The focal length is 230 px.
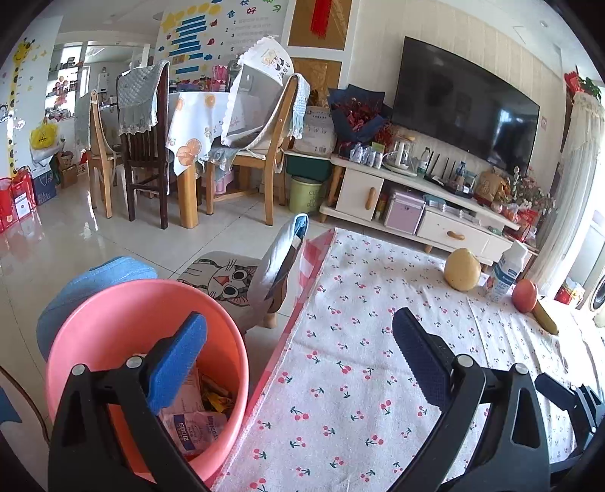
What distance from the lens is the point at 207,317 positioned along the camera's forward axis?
219mm

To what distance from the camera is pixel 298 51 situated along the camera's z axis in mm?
1234

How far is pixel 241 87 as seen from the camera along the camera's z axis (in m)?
0.99

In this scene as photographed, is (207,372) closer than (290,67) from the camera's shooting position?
Yes

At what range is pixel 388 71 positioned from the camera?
45.52 inches

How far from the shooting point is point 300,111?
45.13 inches

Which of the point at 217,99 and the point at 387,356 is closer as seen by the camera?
the point at 387,356

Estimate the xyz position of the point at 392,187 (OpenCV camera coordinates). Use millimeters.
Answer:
(586, -373, 1338)

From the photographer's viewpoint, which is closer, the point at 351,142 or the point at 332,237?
the point at 332,237

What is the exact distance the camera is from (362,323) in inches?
11.28

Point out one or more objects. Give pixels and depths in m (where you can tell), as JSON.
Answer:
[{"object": "pink bucket", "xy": [95, 329]}, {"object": "cat-print stool", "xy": [223, 284], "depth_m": 0.572}, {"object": "green bin", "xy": [304, 193], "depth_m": 1.497}, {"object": "cherry-print tablecloth", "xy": [359, 360], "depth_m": 0.236}, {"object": "TV stand", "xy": [446, 223], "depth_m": 1.257}]

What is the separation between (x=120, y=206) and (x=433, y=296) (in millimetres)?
1927

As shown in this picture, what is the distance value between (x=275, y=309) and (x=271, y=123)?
961 millimetres

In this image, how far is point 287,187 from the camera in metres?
1.62

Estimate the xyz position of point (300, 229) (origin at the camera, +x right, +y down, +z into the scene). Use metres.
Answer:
(0.004, -0.037, 0.496)

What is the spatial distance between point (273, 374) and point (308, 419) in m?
0.06

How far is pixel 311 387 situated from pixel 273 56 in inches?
52.31

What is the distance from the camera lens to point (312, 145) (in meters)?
1.42
